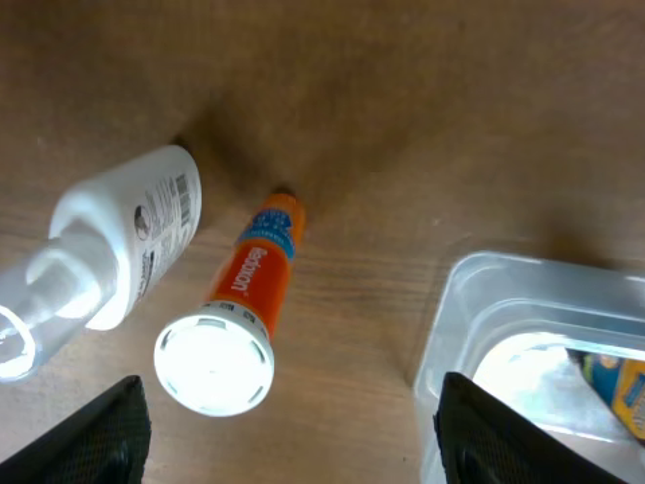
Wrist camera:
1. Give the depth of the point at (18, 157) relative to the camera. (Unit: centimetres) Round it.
25 centimetres, roughly.
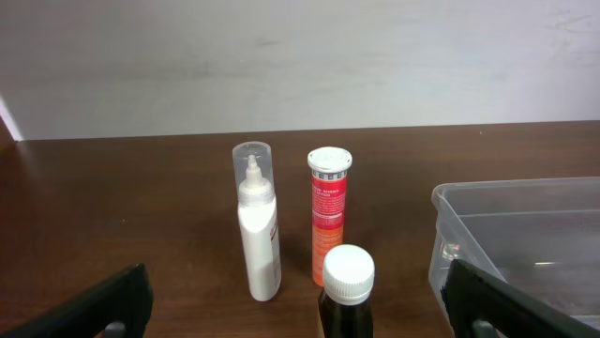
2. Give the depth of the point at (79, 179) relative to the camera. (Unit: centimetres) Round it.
48 centimetres, roughly.
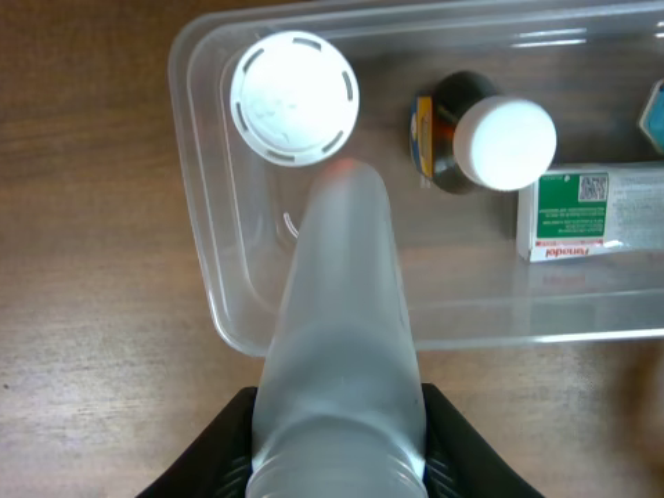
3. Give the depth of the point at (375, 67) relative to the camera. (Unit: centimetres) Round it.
25 centimetres, roughly.
